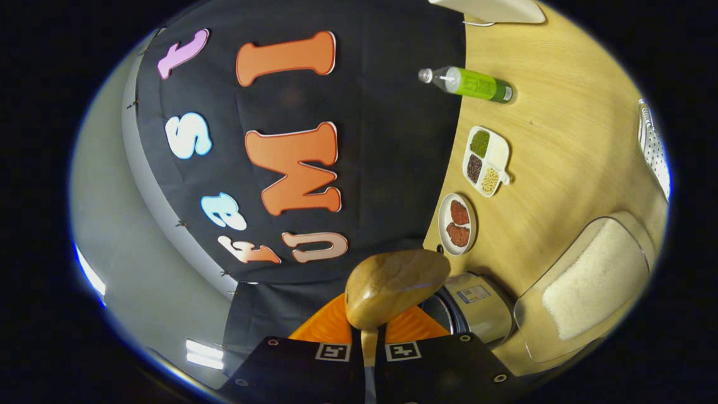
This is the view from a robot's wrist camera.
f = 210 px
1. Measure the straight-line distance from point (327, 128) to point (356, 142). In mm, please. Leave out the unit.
105
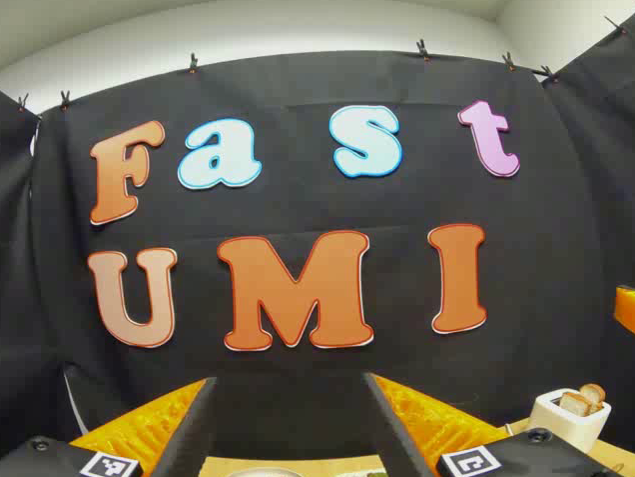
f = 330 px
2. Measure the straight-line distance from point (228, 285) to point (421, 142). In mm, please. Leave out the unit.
664
